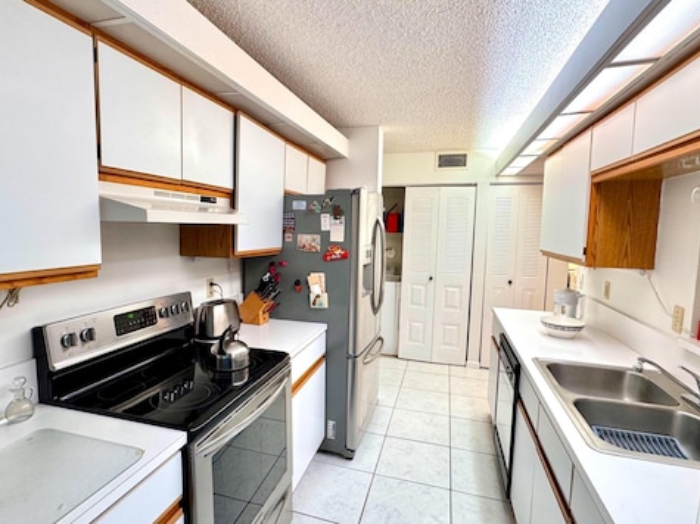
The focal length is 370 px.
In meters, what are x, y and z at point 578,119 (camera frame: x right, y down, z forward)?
(1.24, -0.78, 2.11)

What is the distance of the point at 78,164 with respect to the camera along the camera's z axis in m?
1.03

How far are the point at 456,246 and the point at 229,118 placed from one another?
116 inches

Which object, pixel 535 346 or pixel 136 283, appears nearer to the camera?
pixel 136 283

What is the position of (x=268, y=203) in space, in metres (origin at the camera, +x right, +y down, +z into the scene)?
(-0.48, -0.34, 2.17)

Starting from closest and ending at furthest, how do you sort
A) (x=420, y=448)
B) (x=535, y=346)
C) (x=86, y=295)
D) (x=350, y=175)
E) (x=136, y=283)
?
(x=86, y=295), (x=136, y=283), (x=535, y=346), (x=420, y=448), (x=350, y=175)

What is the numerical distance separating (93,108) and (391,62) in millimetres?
1442

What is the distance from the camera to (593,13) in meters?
1.54

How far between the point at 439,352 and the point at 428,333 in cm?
25

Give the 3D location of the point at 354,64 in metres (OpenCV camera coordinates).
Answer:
(0.02, -1.05, 1.98)

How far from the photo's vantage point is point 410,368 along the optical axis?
407cm

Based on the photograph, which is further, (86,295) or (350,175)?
(350,175)

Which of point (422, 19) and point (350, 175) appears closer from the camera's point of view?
point (422, 19)

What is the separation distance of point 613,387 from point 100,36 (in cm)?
251

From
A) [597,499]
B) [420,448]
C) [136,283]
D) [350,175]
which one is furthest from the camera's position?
[350,175]

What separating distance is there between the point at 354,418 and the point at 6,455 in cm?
185

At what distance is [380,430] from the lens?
2803mm

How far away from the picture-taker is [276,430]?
64.5 inches

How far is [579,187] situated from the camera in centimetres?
222

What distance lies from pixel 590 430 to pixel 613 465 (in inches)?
6.9

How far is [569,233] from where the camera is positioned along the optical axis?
7.65 feet

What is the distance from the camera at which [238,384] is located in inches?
55.3

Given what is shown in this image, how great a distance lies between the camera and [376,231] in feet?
8.65
